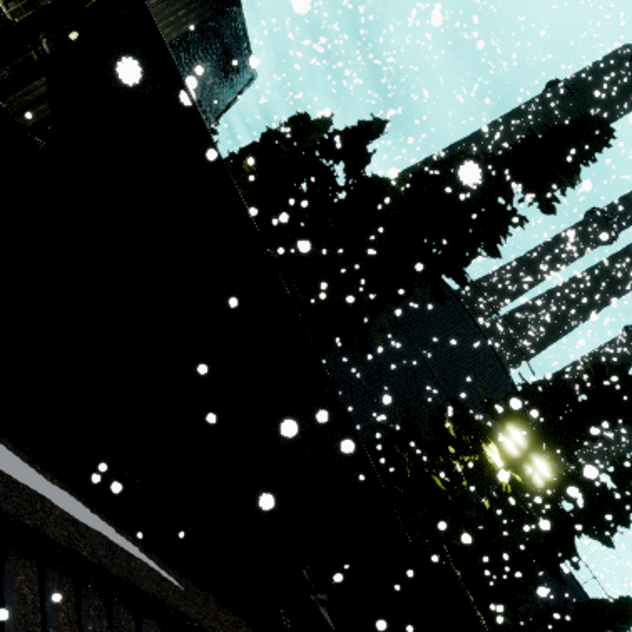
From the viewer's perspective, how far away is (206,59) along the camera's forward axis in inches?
687

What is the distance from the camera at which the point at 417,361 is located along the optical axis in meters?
26.0

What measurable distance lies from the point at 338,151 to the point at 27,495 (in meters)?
13.5

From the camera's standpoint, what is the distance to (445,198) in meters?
23.6

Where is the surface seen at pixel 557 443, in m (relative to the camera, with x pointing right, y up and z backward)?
(8.91, -4.83, -20.22)

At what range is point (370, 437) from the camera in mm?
25248

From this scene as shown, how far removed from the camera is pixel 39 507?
669 cm

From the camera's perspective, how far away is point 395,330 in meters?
26.5

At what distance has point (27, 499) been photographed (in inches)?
258

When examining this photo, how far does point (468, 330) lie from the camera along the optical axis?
26.4 meters

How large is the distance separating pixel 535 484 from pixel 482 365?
7.96m

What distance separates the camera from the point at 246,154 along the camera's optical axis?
2939cm

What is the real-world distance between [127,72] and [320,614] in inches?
516

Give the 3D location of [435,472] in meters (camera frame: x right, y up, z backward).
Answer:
(4.22, -5.61, -18.88)

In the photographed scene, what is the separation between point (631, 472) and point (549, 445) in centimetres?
586

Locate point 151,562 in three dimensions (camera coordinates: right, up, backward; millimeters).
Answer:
(-2995, -4514, -9149)

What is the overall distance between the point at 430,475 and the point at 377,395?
19.6ft
